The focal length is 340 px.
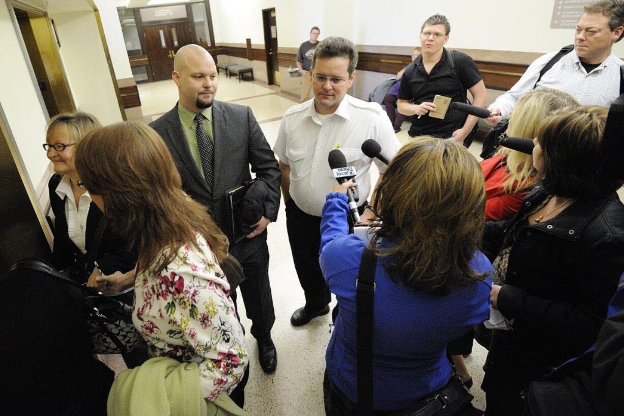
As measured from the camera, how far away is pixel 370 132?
159 centimetres

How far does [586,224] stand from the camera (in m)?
0.89

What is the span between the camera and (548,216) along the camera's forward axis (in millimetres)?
1020

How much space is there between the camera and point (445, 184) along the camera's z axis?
2.46 feet

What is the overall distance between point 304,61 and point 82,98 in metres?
4.07

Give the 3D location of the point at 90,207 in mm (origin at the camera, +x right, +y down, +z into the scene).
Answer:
(-886, -2, 1360)

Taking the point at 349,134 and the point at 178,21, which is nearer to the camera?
the point at 349,134

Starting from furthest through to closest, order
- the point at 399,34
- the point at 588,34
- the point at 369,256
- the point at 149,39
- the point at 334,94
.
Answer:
1. the point at 149,39
2. the point at 399,34
3. the point at 588,34
4. the point at 334,94
5. the point at 369,256

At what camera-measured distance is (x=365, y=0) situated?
6.21 m

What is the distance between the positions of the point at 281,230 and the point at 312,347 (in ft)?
4.44

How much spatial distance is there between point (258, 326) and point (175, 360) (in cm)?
99

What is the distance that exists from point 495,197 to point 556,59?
1570mm

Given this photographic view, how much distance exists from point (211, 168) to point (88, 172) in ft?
2.21

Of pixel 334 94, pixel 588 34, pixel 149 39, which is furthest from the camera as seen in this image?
pixel 149 39

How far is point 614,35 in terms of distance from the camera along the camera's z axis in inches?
81.1

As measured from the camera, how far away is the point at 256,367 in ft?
6.21

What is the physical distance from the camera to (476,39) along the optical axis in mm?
4871

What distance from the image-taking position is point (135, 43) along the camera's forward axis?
13.0 m

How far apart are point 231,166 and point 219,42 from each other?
46.6ft

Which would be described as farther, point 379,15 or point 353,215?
point 379,15

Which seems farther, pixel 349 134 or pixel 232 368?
pixel 349 134

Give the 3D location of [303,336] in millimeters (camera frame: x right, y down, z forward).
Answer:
(-54, 787, 2076)

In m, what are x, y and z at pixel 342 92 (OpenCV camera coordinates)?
(0.14, -0.52, 1.54)
